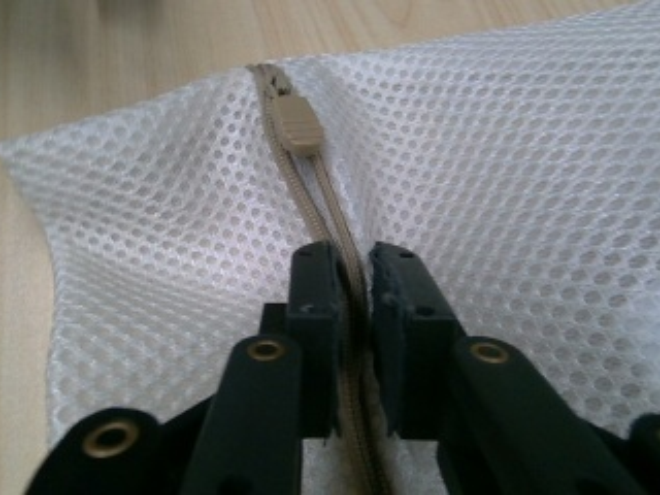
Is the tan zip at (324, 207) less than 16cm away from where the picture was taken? yes
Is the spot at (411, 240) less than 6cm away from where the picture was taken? no
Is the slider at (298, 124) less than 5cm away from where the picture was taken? no
